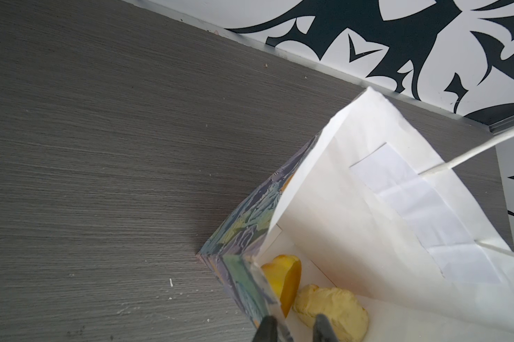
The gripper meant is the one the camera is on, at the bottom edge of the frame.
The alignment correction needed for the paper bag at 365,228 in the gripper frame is 7.1 centimeters right and 3.0 centimeters down.
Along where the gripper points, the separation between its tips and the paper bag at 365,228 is 11.6 centimeters.
